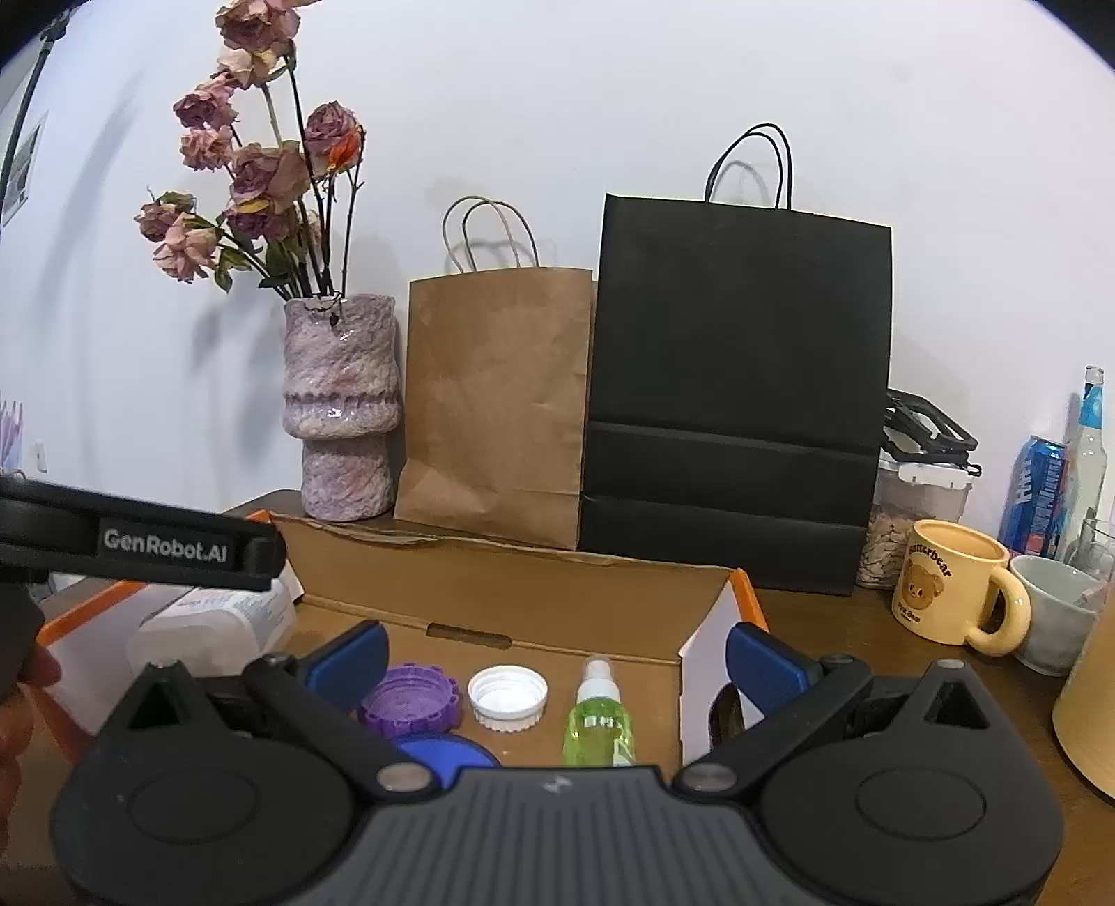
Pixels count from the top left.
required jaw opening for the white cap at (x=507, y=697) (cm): 4
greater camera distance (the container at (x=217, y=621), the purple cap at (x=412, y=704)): purple cap
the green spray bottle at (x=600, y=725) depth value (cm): 22
